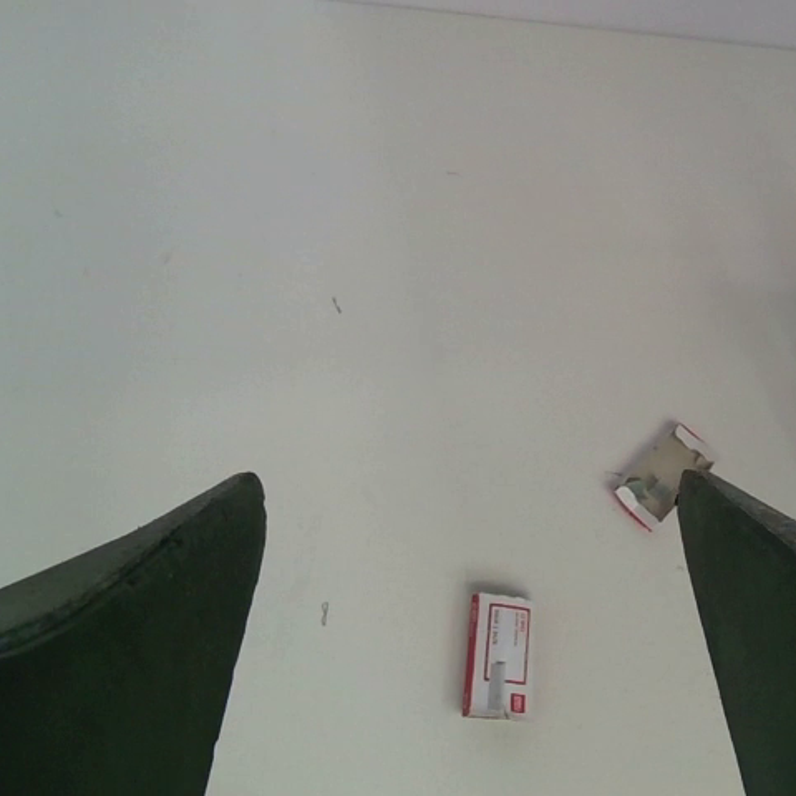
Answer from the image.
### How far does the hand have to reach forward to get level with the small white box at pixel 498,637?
7.5 cm.

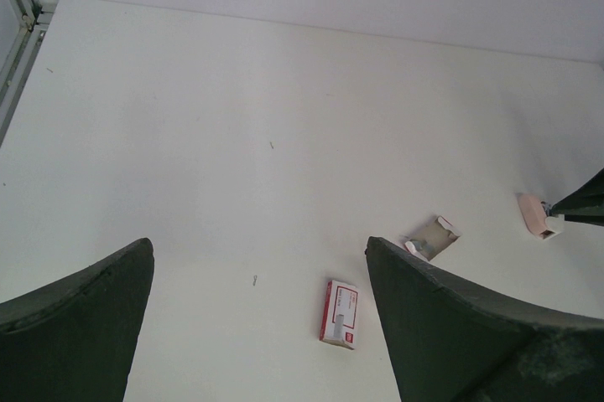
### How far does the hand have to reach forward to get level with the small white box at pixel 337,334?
5.4 cm.

